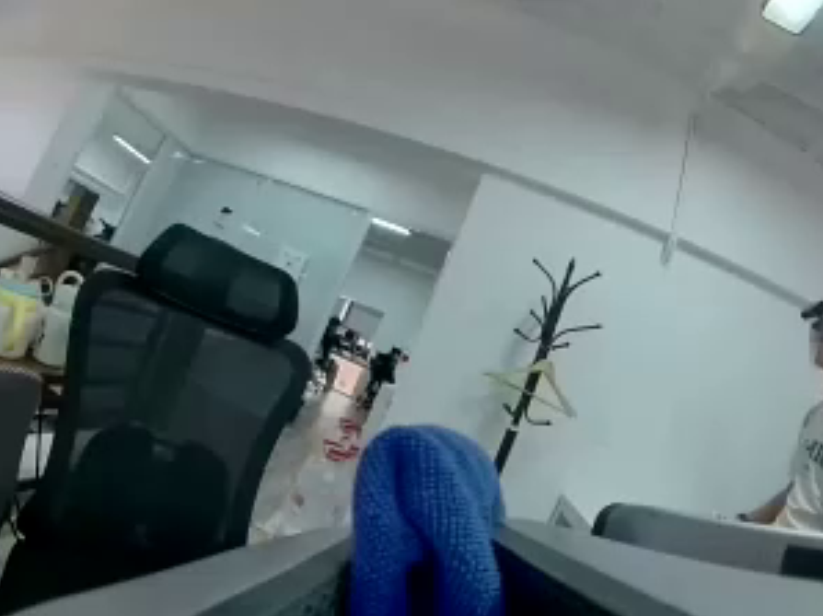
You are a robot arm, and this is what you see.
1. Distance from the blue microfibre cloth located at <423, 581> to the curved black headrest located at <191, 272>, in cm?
89.6 centimetres
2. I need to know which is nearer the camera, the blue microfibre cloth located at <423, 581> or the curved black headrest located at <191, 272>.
the blue microfibre cloth
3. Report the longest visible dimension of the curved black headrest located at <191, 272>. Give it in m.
0.346 metres
